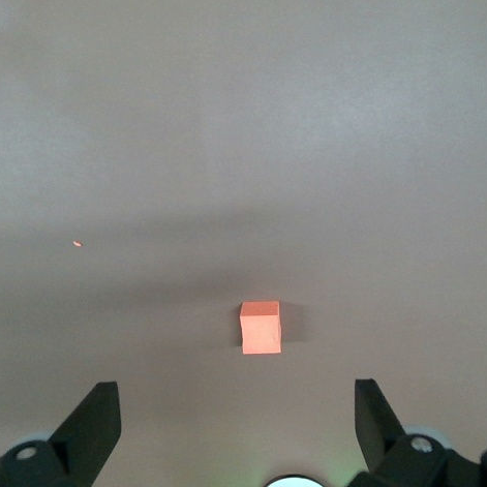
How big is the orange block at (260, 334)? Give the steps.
Physical span ≈ 8.2 cm
Opposite edges: (259, 301), (261, 354)
Span in the image = √((261 − 259)² + (354 − 301)²) = 53 px
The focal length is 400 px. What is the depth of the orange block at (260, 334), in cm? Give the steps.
Distance = focal length × physical span ÷ span in the image = 400 × 8.2 ÷ 53 = 61.9 cm
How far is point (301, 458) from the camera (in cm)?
72.4
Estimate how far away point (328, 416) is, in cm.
70.2
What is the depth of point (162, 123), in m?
0.610
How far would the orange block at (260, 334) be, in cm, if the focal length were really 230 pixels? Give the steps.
Distance = focal length × physical span ÷ span in the image = 230 × 8.2 ÷ 53 = 35.6 cm
